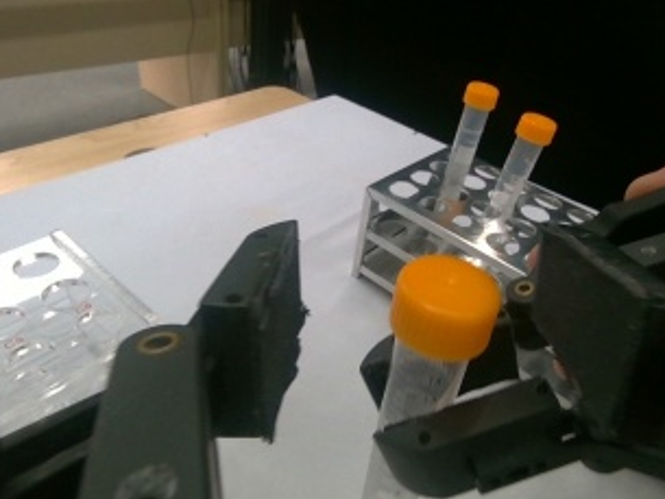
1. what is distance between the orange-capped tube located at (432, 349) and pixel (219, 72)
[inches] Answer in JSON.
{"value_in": 74.3}
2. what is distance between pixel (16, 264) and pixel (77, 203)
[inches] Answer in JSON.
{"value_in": 6.7}
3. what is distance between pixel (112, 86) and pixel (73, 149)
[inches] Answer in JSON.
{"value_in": 80.9}
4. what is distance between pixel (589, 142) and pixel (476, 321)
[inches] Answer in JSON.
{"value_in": 41.3}
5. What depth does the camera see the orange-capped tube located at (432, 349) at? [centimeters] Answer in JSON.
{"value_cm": 9.3}
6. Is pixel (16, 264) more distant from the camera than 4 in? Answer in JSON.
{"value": true}
